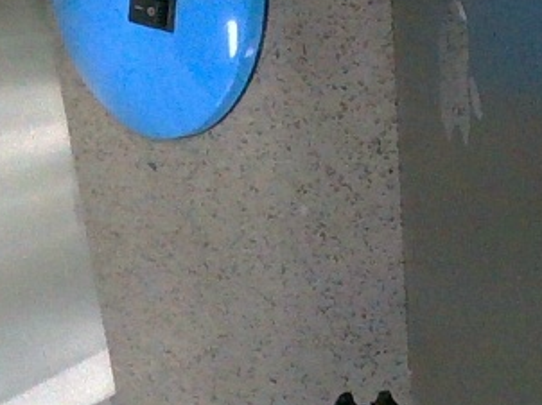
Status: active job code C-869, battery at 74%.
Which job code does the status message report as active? C-869
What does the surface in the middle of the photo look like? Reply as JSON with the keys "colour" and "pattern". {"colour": "greyish beige", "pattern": "speckled"}
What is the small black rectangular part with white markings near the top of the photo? A rocker power switch
Range to the spot at x=76, y=83? Use a full sentence. The spot at x=76, y=83 has a depth from the camera of 0.417 metres.
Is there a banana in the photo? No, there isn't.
the depth at the black switch at pixel x=153, y=6? Use a full sentence. The black switch at pixel x=153, y=6 has a depth from the camera of 0.301 metres.
Measure the straight-line distance from the spot at x=501, y=117 to the black switch at pixel x=153, y=6. Reply in plain English. Straight-line distance, the spot at x=501, y=117 to the black switch at pixel x=153, y=6: 0.149 metres.
